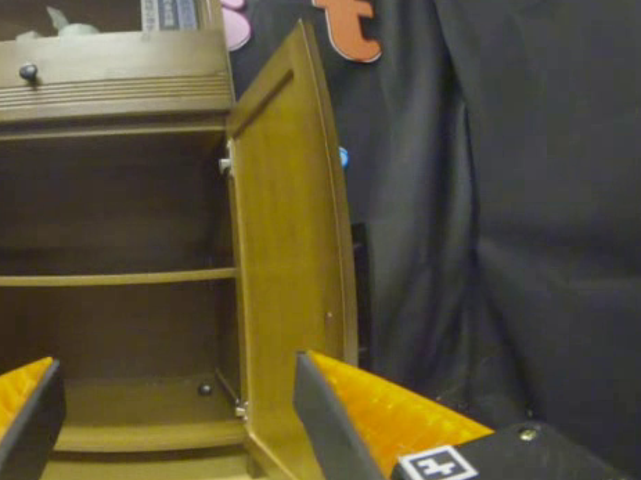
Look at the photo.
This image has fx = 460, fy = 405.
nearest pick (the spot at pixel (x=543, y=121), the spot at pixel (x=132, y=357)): the spot at pixel (x=132, y=357)
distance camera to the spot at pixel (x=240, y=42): 83.1 cm
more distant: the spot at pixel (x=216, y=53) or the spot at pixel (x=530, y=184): the spot at pixel (x=530, y=184)
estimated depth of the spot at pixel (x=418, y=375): 86.6 cm
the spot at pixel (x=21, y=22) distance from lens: 60.9 cm
